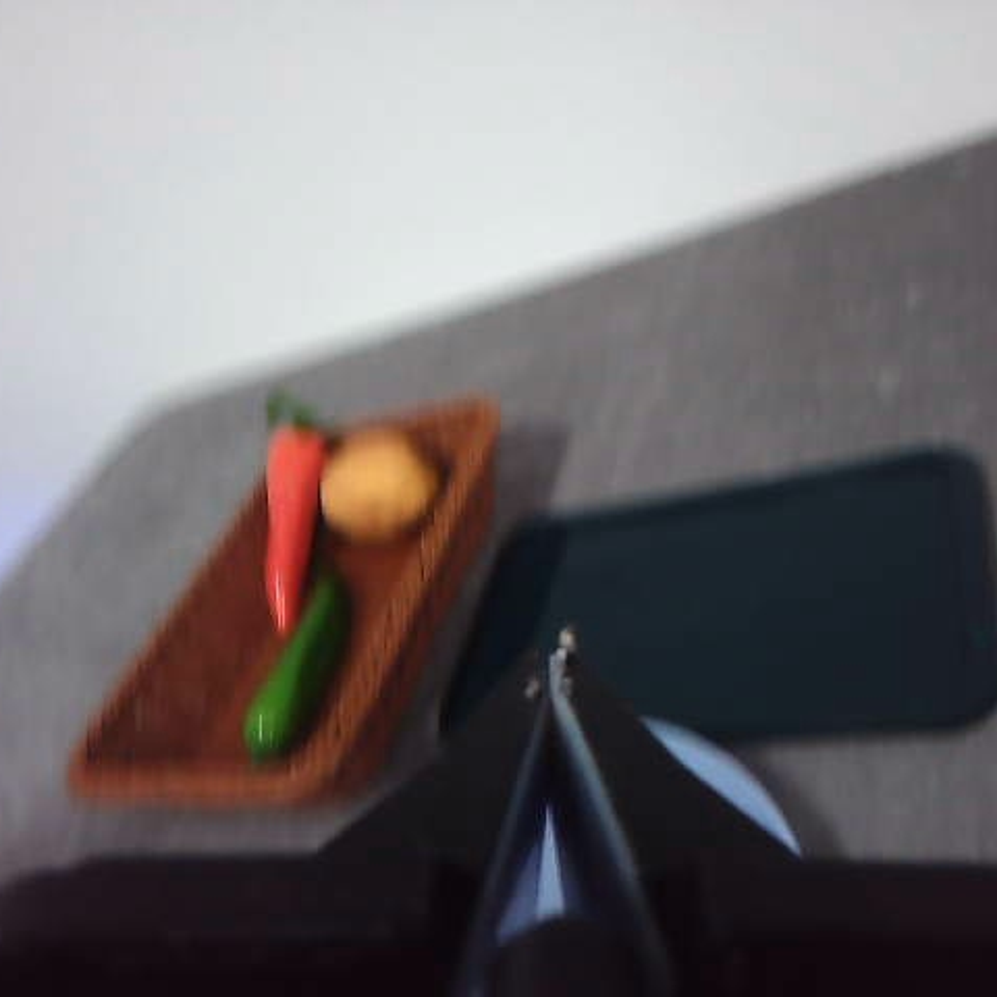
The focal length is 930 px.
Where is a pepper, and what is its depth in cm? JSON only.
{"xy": [287, 701], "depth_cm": 50.3}
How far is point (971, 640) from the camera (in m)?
0.380
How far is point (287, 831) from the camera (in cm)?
48.3
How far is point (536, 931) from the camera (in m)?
0.080
